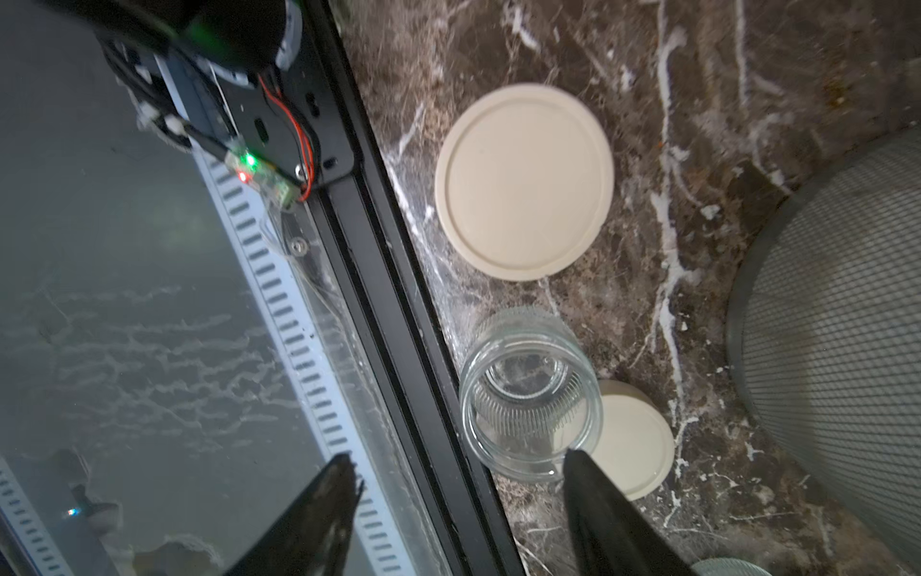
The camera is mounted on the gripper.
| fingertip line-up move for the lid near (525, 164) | Right: 0.028 m; up: 0.069 m. |
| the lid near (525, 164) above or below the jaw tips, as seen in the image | Above. |
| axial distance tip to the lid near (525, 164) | 0.087 m. |
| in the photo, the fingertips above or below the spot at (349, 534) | Above. |
